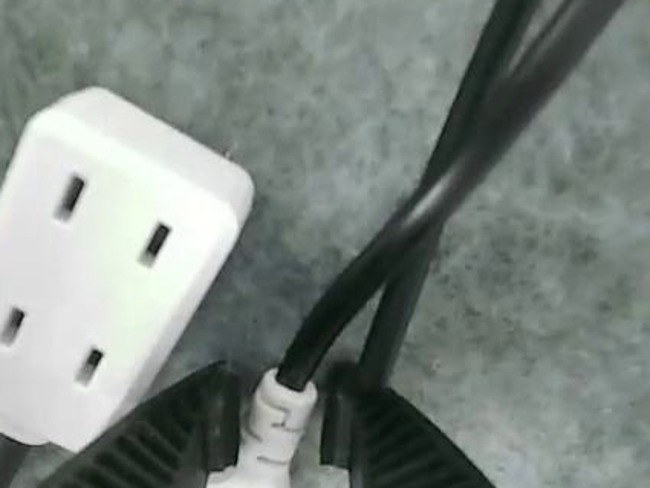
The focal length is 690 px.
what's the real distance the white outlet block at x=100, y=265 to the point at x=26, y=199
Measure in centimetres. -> 1.2 centimeters
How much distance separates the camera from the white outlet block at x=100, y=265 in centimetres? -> 8.9 centimeters
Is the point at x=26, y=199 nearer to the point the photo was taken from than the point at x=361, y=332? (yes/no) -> yes
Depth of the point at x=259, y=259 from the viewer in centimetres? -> 11.1 centimeters
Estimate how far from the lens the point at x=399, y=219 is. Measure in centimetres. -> 9.8 centimeters
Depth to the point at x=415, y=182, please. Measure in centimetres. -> 10.8 centimeters
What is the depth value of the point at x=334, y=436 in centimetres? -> 11.0 centimeters
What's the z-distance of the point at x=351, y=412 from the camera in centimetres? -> 10.9 centimeters
